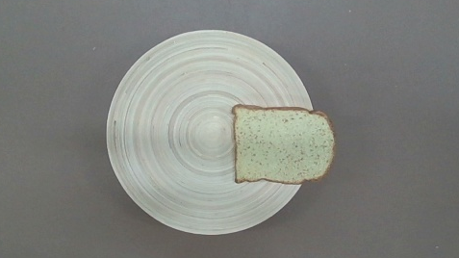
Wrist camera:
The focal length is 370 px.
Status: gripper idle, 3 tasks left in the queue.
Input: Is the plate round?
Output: Yes, it is round.
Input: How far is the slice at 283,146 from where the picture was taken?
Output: ~21 inches
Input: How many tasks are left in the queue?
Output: 3 tasks
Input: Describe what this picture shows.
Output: A slice of bread with a brown crust rests on the right side of a round, pale plate with circular rings, on a plain grey surface.
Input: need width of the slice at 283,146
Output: ~6 inches
